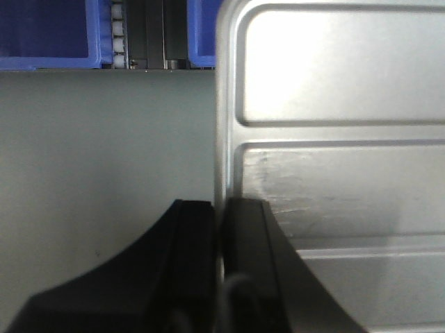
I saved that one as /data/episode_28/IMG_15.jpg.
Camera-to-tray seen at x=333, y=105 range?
11.8 cm
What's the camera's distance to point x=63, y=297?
6.1 cm
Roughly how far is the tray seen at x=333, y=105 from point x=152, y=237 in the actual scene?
7.4 cm
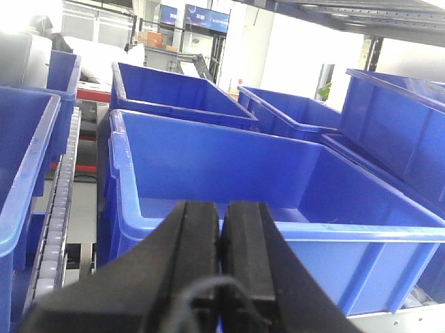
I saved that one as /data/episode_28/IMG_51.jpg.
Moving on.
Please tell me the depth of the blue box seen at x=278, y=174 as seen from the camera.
77.7 cm
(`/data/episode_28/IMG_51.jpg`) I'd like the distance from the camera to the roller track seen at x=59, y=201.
61.8 cm
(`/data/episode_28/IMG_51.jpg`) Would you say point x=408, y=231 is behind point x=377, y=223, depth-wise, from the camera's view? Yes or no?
No
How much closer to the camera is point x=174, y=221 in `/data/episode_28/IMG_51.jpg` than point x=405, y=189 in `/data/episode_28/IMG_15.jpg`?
2.8 cm
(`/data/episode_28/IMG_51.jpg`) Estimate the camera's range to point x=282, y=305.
6.7 cm
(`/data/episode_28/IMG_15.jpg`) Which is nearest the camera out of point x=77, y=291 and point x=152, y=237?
Point x=77, y=291
